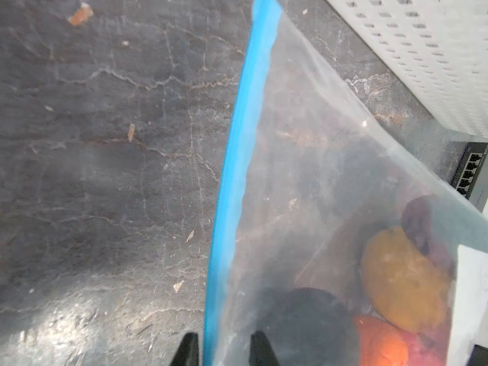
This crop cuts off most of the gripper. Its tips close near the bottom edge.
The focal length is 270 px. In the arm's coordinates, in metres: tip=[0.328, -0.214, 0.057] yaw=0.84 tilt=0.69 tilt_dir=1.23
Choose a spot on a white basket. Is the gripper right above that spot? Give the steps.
White basket: at (482, 32)
Where the gripper would land: (160, 290)
Error right in the image ≈ 0.127 m
Error up in the image ≈ 0.110 m
Image right, in the arm's axes = (cos(yaw), sin(yaw)) = (cos(0.84), sin(0.84)) = (0.667, 0.745)
Image up, in the arm's axes = (-sin(yaw), cos(yaw)) = (-0.745, 0.667)
Move = error right · image right + error up · image up = 0.127 · (0.667, 0.745) + 0.110 · (-0.745, 0.667) = (0.003, 0.168) m
Goal = tip + move = (0.328, -0.214) + (0.003, 0.168) = (0.331, -0.046) m
Distance to move = √(0.003² + 0.168²) = 0.168 m
Lined up (within 0.02 m)? 0.168 ≥ 0.02, so no
